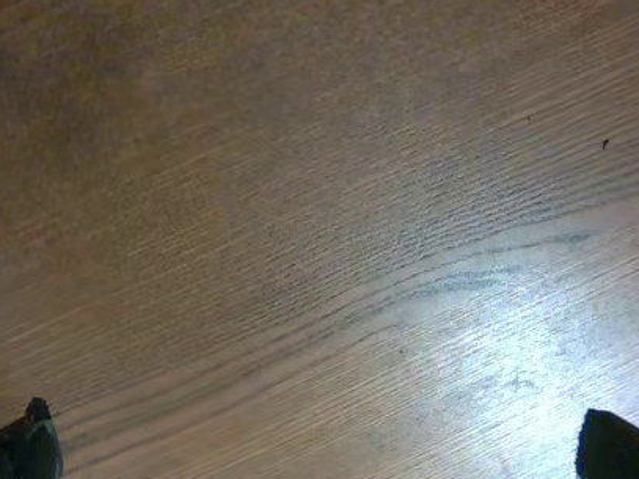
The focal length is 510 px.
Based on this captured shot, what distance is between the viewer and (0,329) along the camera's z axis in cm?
19.6

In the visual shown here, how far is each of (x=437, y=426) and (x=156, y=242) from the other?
0.158 meters

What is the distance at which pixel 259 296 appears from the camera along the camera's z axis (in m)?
0.214

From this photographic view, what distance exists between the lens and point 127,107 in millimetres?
188

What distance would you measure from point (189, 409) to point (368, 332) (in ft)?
0.280

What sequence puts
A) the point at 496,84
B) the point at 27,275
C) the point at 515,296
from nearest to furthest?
the point at 27,275
the point at 496,84
the point at 515,296

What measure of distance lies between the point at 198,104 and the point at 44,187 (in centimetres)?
6.5

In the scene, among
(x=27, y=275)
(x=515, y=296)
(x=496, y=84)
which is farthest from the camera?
(x=515, y=296)

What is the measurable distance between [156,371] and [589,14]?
0.769ft

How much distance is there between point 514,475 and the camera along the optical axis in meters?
0.263

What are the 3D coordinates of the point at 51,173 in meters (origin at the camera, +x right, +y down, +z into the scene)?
(-0.100, -0.025, 0.187)

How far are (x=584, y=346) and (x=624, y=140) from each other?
0.327 ft

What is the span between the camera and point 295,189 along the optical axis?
0.207m

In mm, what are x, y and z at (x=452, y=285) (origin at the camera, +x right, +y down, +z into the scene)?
(60, 21, 231)

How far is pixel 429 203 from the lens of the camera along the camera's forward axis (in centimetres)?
22.0

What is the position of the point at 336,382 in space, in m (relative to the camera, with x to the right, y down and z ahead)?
(0.008, 0.065, 0.230)

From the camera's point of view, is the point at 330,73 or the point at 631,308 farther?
the point at 631,308

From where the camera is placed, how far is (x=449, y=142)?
0.706ft

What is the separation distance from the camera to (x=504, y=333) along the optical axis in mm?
242

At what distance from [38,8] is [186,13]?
0.050m

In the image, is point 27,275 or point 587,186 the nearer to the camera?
point 27,275

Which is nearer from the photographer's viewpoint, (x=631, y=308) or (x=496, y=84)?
(x=496, y=84)

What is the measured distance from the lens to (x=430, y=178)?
0.713 ft
